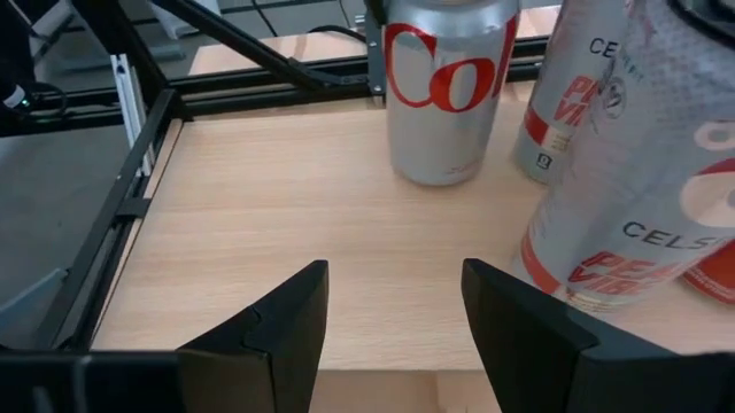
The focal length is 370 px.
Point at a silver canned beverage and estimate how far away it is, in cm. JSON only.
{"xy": [450, 36], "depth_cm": 16.2}
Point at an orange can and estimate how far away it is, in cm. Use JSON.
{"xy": [710, 277], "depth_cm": 18.5}
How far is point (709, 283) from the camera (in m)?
0.188
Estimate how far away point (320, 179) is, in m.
0.269
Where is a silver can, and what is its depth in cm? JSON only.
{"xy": [588, 33], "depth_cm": 16.7}
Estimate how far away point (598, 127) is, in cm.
11.3
